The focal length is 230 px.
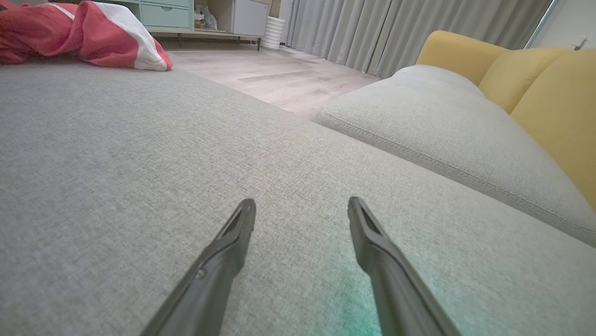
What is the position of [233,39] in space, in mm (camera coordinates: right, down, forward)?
(-816, -1860, 2857)

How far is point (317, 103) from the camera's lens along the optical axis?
160.0cm

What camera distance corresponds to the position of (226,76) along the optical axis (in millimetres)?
1662

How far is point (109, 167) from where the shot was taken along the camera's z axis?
129 mm

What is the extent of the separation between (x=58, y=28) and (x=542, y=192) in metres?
0.694

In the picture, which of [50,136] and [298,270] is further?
[50,136]

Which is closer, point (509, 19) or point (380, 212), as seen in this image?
point (380, 212)

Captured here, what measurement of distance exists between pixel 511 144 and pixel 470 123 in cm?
9.1

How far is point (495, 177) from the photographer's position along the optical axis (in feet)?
1.196

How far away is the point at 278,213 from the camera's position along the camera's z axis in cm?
12.7

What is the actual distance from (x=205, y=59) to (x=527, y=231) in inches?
88.05

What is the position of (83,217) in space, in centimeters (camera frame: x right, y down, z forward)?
(-9.8, 1.4, 10.1)

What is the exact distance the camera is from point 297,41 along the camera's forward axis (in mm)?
3435

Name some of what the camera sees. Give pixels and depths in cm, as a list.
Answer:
- yellow backrest (538,82): 95.4 cm
- cabinet (168,14): 170.2 cm
- garment (93,37): 25.7 cm

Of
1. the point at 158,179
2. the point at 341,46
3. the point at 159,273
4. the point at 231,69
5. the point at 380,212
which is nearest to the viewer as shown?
the point at 159,273

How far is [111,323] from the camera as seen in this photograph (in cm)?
7.4

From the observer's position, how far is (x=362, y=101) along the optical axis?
49.8 centimetres

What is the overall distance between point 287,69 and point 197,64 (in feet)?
2.817
